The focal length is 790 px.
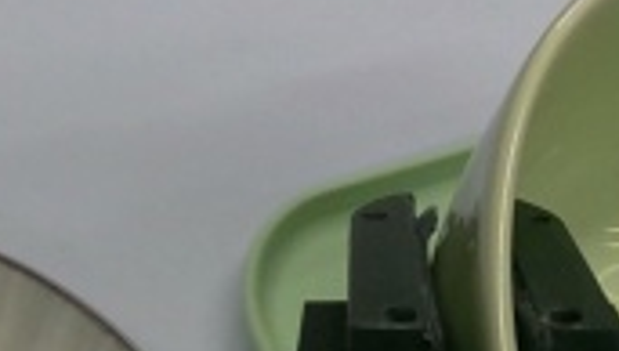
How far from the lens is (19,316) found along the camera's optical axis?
16.1cm

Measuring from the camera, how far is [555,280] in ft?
0.25

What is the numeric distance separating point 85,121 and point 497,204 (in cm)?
16.8

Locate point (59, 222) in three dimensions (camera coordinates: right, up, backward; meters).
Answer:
(-0.063, -0.012, -0.202)

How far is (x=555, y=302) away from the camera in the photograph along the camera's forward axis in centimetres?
7.1

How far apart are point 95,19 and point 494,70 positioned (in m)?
0.13

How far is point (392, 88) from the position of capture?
0.826 ft

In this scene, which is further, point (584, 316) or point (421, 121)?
point (421, 121)

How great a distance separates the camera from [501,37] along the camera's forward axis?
27.7 centimetres

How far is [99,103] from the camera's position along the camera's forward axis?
0.23 metres

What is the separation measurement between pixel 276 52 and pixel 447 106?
57mm

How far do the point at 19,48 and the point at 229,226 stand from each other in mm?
82

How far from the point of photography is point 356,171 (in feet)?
0.75

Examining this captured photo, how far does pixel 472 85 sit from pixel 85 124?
12.3cm

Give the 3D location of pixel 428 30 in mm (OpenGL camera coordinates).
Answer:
(42, 50, -271)

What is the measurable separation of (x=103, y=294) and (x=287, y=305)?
45mm

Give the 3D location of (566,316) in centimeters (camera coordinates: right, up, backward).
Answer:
(2.4, -1.3, -7.0)

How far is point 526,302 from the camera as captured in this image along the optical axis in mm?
73

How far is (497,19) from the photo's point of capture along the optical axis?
28.2cm
